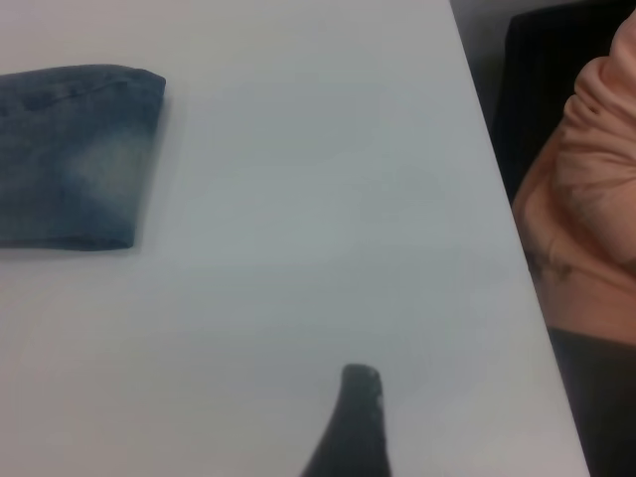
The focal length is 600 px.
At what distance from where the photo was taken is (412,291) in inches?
17.50

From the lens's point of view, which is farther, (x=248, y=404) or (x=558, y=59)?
(x=558, y=59)

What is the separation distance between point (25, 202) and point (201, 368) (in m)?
0.202

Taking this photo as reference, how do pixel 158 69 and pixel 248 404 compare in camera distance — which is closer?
pixel 248 404

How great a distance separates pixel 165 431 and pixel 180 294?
99mm

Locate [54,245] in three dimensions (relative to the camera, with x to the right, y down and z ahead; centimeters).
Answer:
(-19.9, 0.2, 46.9)

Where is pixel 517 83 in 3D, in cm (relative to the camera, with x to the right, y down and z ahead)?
(25.2, -19.7, 75.0)

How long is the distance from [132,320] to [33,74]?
27.4cm

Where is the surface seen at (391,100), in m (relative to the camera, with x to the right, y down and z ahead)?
(0.071, -0.130, 0.550)

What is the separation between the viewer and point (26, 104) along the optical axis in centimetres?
54.0

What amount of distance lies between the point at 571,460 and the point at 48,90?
511 mm

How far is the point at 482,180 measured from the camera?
0.500 metres

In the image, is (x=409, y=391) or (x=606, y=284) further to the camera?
(x=606, y=284)

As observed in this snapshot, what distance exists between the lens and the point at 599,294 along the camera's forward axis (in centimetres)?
56.4

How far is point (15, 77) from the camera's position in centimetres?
55.6

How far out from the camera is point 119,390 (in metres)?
0.408

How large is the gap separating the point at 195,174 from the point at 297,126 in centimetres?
10.0

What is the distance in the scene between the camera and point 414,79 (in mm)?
566

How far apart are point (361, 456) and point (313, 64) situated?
36.5cm

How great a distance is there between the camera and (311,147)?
521 millimetres

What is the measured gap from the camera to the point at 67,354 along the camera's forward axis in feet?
1.380
